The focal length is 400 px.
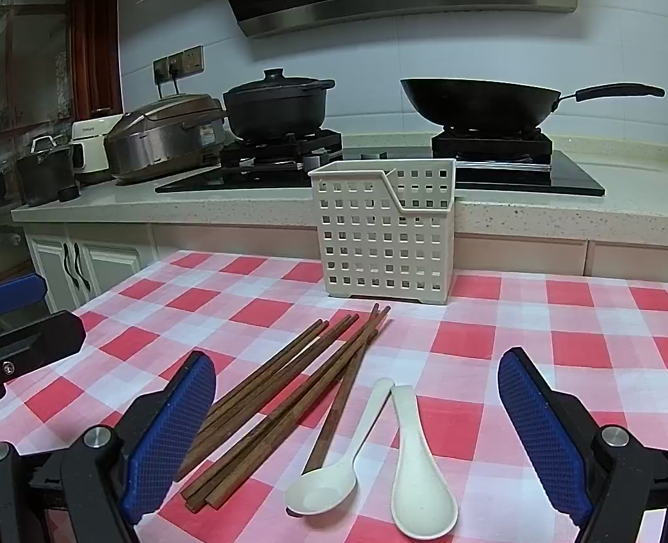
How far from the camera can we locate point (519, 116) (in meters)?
0.561

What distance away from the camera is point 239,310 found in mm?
457

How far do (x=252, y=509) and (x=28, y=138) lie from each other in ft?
5.542

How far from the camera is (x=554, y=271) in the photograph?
447mm

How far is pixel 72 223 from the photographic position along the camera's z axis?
853mm

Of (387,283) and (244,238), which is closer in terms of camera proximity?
(387,283)

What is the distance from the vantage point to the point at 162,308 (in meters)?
0.476

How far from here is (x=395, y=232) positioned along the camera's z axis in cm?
40.2

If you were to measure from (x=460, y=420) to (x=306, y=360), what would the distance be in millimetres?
146

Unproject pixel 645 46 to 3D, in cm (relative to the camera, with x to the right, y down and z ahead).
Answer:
(78.4, -56.4, 64.2)

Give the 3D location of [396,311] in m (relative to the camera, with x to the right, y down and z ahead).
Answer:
(0.066, 0.043, 0.417)

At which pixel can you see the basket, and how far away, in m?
(385, 238), 0.412 m

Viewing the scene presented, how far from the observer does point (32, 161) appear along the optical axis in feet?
2.874

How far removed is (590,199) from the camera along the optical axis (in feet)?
1.373

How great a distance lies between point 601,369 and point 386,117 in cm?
90.7

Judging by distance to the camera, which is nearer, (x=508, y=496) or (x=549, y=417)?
(x=549, y=417)

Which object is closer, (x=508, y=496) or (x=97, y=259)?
(x=508, y=496)

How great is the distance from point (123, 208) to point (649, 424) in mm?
839
